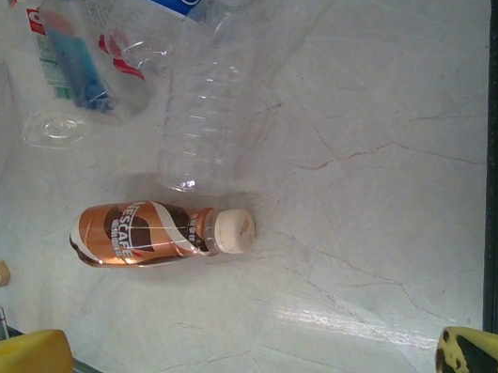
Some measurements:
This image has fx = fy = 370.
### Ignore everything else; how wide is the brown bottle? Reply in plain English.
I'd put it at 4.7 centimeters.

